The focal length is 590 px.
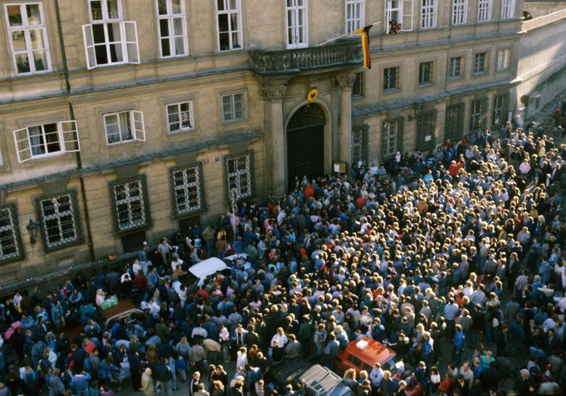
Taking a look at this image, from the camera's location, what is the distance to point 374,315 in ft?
60.1

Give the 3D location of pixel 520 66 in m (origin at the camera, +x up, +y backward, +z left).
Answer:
(9.64, -43.06, -17.37)

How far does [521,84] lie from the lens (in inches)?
1711

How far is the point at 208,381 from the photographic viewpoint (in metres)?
17.6

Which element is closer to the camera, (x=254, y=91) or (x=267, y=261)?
(x=267, y=261)

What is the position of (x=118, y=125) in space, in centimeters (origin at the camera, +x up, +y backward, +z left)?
(299, -2445, 683)

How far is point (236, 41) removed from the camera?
27.0 meters

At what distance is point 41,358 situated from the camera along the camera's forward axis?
17.5 m

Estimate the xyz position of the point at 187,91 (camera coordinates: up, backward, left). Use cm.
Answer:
(466, -2584, 420)

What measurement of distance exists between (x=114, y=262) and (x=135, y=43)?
29.8 ft

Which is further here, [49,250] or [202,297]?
[49,250]

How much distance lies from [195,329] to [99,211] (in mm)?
8744

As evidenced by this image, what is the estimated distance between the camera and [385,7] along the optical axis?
3228cm

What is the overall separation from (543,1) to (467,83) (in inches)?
1242

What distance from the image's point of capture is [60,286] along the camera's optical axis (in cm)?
2364

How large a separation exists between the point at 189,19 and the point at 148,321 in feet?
43.4

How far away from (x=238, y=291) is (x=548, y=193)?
16.4 meters

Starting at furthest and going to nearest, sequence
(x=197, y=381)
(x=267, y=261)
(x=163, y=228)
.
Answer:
(x=163, y=228) → (x=267, y=261) → (x=197, y=381)

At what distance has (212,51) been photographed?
86.1 feet

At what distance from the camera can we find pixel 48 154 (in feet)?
74.9

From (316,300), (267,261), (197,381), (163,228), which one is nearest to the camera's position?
(197,381)

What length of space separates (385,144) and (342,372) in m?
19.5

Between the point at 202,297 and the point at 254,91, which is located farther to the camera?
the point at 254,91
